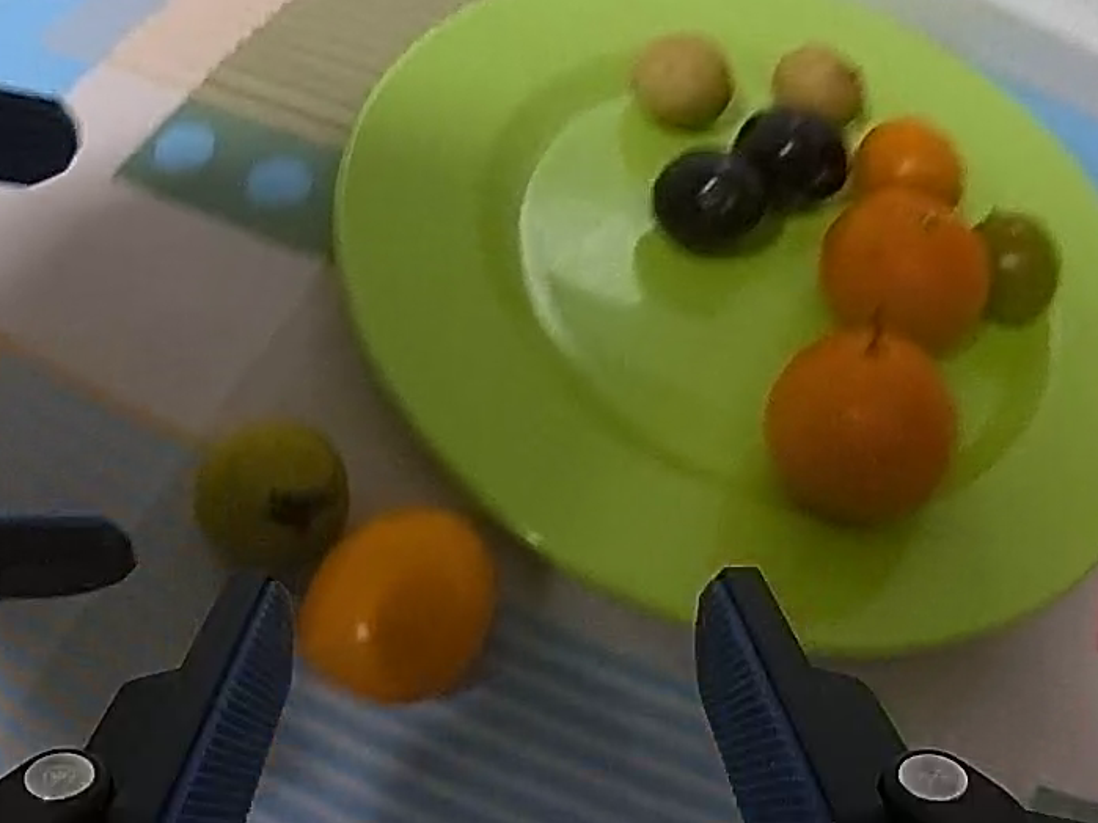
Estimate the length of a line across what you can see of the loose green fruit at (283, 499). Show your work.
Physical size ≈ 3.0 cm
Edge pixels: (194, 478), (349, 515)
Size in pixels = √((349 - 194)² + (515 - 478)²) = 159 px
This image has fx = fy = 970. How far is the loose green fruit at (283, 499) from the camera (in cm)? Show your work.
Depth = focal length · physical size / size in pixels = 970 · 3.0 / 159 = 18.3 cm
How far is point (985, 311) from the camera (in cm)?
22.8
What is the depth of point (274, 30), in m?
0.285
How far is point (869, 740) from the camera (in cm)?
8.3
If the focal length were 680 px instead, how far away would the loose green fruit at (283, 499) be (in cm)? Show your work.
Depth = focal length · physical size / size in pixels = 680 · 3.0 / 159 = 12.8 cm
